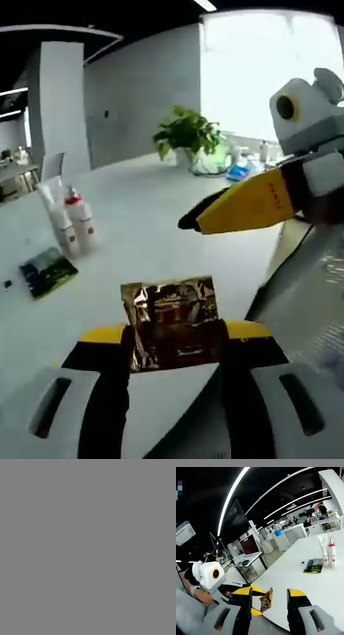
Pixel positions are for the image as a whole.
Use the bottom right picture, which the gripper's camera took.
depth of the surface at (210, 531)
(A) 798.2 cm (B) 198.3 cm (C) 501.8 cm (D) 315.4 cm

(D)

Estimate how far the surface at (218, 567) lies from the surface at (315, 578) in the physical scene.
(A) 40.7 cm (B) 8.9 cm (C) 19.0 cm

(A)

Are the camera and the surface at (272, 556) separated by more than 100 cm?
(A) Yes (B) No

(A)

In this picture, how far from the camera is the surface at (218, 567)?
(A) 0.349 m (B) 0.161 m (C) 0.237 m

(B)

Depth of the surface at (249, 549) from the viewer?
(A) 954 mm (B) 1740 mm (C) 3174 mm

(A)

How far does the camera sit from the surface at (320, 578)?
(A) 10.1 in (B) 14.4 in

(A)

